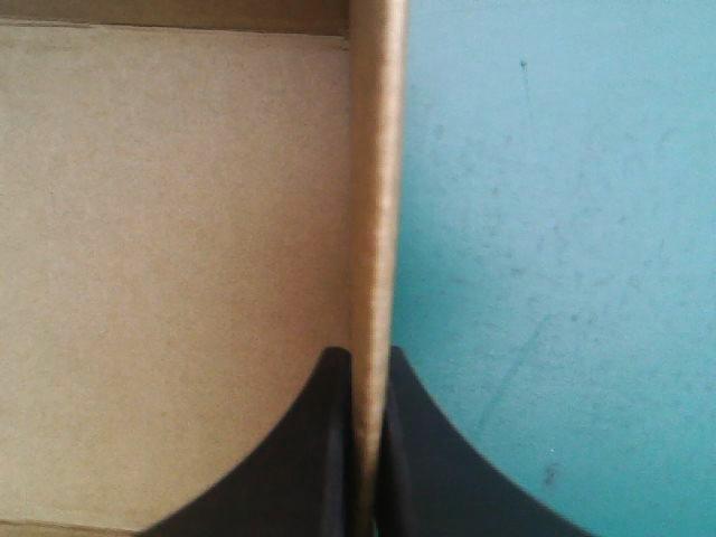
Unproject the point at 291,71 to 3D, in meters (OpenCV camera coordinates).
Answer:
(-0.020, -0.053, 0.172)

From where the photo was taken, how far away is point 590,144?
0.19 meters

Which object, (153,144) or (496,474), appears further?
(153,144)

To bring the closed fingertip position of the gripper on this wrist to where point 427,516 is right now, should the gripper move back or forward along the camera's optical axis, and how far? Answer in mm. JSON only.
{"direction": "back", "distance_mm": 59}

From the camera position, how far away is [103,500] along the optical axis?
20.3 cm

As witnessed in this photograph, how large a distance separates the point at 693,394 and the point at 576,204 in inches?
3.18

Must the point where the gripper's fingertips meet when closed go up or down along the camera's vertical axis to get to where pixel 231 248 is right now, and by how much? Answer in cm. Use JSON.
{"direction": "up", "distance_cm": 3.0}

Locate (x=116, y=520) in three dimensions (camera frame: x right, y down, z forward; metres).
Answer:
(-0.087, 0.102, 0.203)

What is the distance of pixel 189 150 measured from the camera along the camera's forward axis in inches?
6.98

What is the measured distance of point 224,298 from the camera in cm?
18.5

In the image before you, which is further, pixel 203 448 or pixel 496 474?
pixel 203 448

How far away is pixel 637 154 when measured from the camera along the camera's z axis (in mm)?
191

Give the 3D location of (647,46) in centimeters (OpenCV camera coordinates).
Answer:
(9.7, -6.6, 18.7)

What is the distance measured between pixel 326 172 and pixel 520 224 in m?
0.07

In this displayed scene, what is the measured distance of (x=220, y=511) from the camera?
0.208ft

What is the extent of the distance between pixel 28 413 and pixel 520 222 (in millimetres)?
187

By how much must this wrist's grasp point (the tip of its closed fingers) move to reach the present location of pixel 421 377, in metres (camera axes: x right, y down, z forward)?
(0.022, 0.017, 0.079)

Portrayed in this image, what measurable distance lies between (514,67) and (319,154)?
73 millimetres

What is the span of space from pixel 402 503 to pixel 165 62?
152 mm

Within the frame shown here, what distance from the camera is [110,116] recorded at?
0.18 m

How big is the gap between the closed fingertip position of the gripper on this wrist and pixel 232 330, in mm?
78

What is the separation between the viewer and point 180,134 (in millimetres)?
177

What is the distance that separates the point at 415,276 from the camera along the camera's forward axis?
0.20 metres

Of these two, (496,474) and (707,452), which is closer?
(496,474)

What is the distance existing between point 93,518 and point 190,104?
15.4 centimetres
